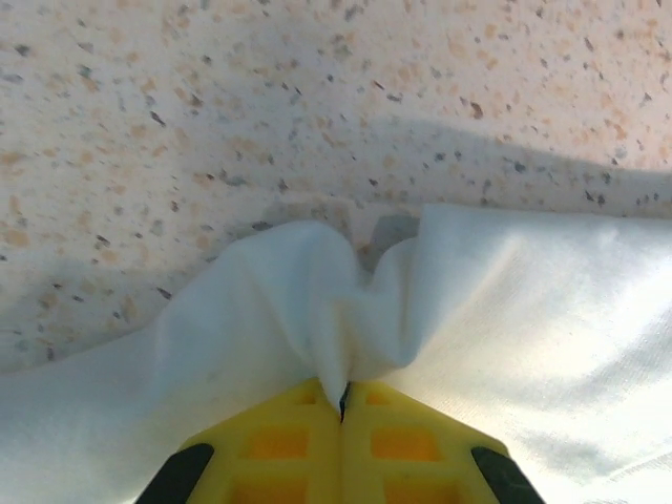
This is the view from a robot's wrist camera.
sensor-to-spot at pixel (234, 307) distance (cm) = 9.1
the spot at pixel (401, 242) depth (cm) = 10.0
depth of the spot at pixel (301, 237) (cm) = 9.3
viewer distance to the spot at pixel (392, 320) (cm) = 9.2
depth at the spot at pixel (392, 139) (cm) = 10.1
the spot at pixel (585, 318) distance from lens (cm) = 9.5
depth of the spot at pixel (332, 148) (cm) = 10.0
